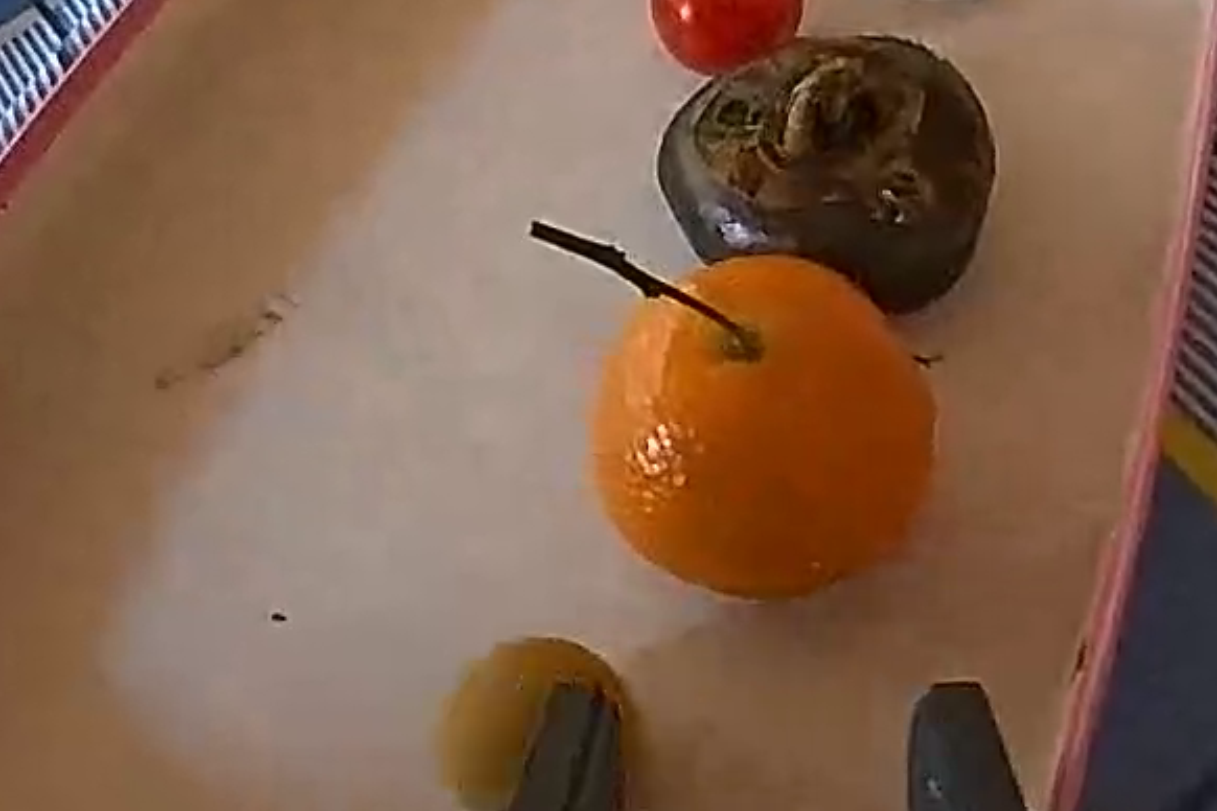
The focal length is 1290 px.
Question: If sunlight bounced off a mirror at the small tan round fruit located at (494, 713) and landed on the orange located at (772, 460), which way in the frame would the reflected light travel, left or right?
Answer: Right.

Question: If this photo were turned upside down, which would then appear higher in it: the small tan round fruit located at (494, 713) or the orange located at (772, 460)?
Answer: The small tan round fruit.

